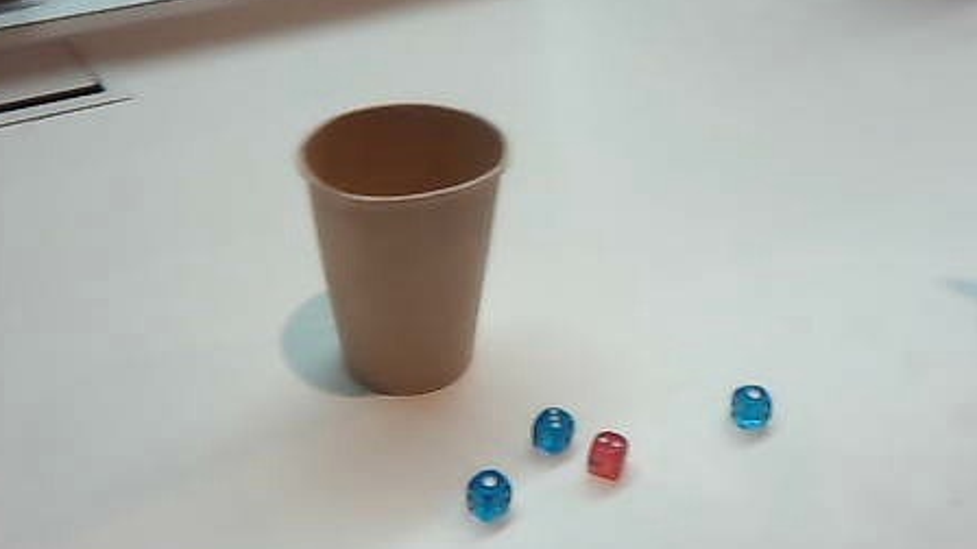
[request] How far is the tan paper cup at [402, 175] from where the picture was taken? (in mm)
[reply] Seen from the camera, the tan paper cup at [402, 175] lies at a depth of 391 millimetres.
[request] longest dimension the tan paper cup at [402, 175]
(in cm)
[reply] In the real world, the longest dimension of the tan paper cup at [402, 175] is about 11.0 centimetres.
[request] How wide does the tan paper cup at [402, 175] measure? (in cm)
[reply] A grasp on the tan paper cup at [402, 175] requires a jaw opening of about 5.8 centimetres.
